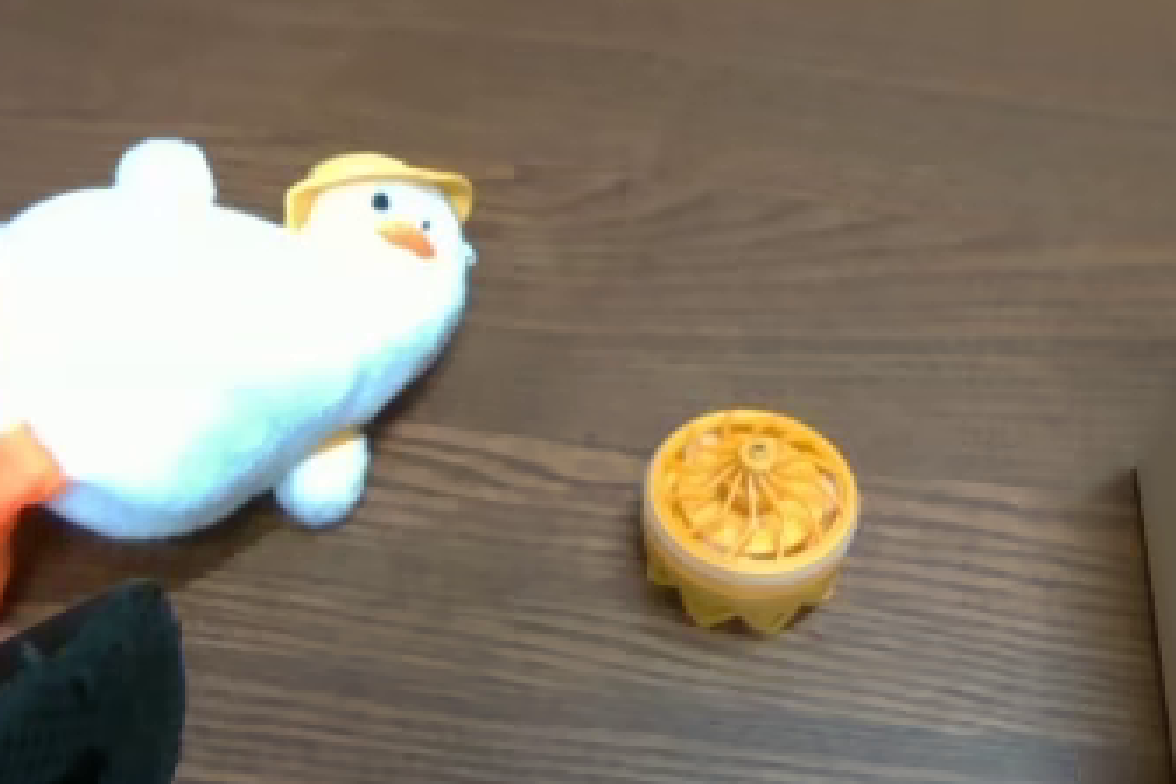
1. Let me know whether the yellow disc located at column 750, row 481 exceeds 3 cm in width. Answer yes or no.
Yes.
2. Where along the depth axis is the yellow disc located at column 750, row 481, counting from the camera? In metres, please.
0.276 m.
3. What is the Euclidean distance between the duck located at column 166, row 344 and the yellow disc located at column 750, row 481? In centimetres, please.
Close to 13.3 cm.
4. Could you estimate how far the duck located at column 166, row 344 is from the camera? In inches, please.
Roughly 9.3 in.
